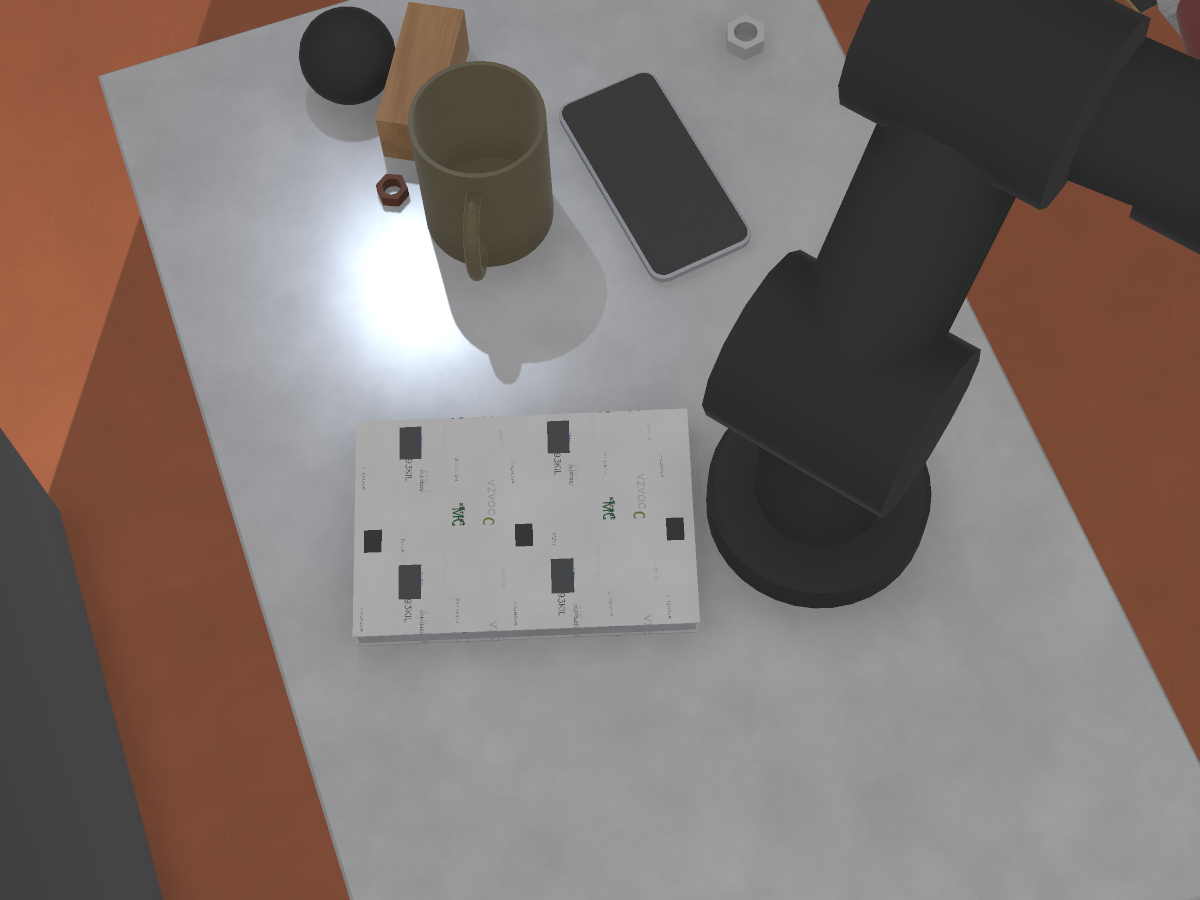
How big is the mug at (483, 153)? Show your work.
True span ≈ 13.8 cm
Opposite edges: (465, 62), (505, 264)
Apparent span = sqrt((505 - 465)^2 + (264 - 62)^2) = 206 px
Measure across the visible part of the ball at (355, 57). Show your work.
True span ≈ 6.3 cm
Opposite edges: (300, 42), (389, 67)
Apparent span = sqrt((389 - 300)^2 + (67 - 42)^2) = 92 px
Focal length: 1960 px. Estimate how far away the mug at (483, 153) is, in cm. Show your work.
Depth = focal length * true span / apparent span = 1960 * 13.8 / 206 = 131.3 cm
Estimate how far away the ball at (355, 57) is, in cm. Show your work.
Depth = focal length * true span / apparent span = 1960 * 6.3 / 92 = 134.2 cm
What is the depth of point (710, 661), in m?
1.20
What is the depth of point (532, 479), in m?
1.23
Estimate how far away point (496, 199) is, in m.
1.24
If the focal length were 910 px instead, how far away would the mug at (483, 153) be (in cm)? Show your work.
Depth = focal length * true span / apparent span = 910 * 13.8 / 206 = 61.0 cm
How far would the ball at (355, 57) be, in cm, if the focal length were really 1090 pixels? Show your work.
Depth = focal length * true span / apparent span = 1090 * 6.3 / 92 = 74.6 cm
